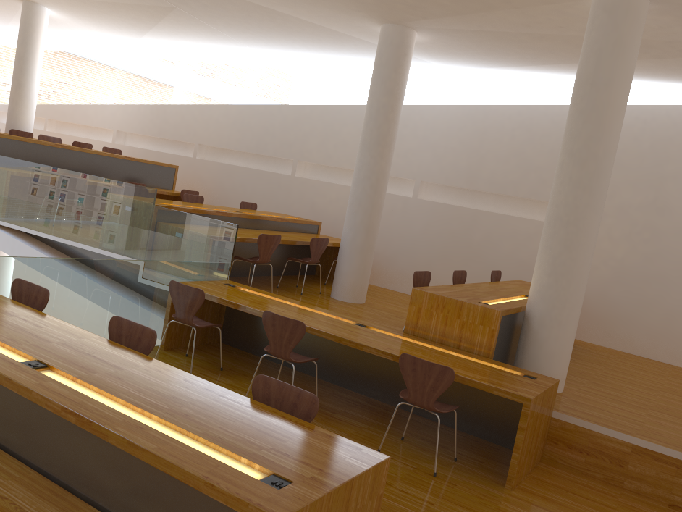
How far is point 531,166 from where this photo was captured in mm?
8387

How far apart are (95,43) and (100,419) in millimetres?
11958

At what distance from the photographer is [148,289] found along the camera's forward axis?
5.50 m

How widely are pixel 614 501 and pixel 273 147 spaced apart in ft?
25.6

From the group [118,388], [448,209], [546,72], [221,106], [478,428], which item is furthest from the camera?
[221,106]

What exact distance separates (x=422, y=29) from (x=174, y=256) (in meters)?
3.75

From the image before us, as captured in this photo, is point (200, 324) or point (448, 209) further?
point (448, 209)

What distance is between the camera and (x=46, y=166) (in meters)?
7.39

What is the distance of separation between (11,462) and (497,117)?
740 centimetres

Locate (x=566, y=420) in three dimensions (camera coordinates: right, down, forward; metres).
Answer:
(1.62, 1.18, 4.59)

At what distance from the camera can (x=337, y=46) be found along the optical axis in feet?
30.0

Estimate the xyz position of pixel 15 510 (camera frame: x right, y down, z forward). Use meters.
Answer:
(-1.18, 0.92, 2.34)

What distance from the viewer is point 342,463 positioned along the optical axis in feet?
8.22

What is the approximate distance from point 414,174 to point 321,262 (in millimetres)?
1855

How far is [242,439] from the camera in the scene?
256 centimetres

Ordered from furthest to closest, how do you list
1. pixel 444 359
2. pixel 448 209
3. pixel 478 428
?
1. pixel 448 209
2. pixel 478 428
3. pixel 444 359

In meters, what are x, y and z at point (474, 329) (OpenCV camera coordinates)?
(1.04, 0.57, 4.97)

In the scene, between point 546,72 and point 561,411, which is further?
point 546,72

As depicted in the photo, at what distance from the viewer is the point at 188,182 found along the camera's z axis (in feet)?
37.9

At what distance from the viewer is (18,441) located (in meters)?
2.73

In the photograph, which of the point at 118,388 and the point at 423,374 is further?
the point at 423,374

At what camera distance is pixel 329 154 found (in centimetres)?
1000

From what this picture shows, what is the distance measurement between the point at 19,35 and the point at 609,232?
9.97 metres
